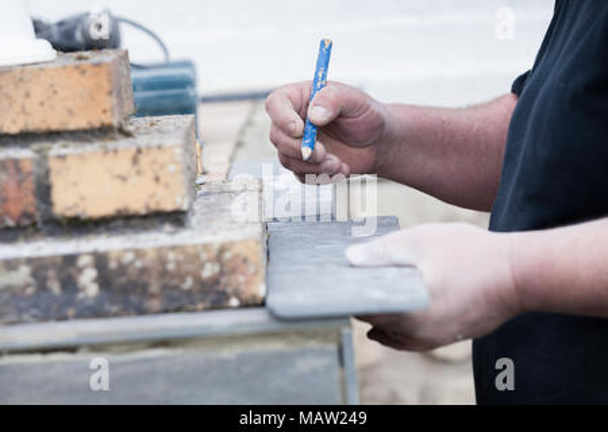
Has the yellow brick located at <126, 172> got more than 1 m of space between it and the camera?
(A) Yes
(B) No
B
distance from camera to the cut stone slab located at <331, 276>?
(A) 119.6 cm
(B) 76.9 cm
B
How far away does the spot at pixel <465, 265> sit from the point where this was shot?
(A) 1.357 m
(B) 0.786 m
B
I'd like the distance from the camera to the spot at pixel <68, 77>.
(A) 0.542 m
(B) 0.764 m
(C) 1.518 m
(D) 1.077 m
B
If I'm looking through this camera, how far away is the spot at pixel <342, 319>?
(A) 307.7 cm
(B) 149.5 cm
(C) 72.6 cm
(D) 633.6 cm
C
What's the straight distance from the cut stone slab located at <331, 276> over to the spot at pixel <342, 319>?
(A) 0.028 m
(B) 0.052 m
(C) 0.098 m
B
